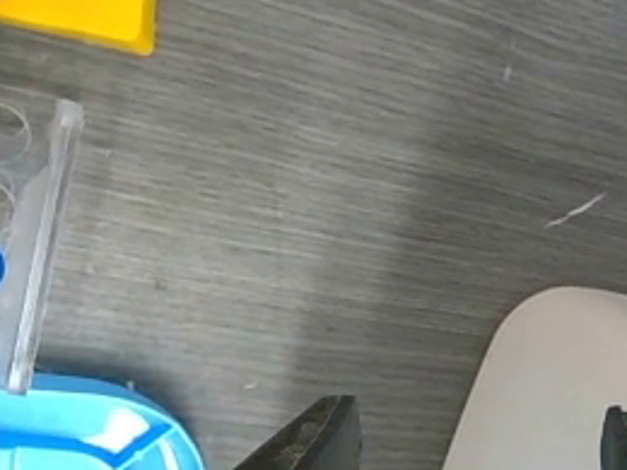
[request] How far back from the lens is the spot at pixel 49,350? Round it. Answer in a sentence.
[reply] Seen from the camera, the spot at pixel 49,350 lies at a depth of 0.30 metres.
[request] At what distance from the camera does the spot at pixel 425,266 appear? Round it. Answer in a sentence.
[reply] Seen from the camera, the spot at pixel 425,266 lies at a depth of 0.32 metres.
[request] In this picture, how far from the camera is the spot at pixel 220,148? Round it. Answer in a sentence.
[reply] Relative to the camera, the spot at pixel 220,148 sits at a depth of 0.29 metres.
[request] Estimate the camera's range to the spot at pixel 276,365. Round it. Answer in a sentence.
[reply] Looking through the camera, the spot at pixel 276,365 is about 0.32 metres away.
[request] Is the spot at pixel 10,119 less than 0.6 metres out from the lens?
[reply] yes
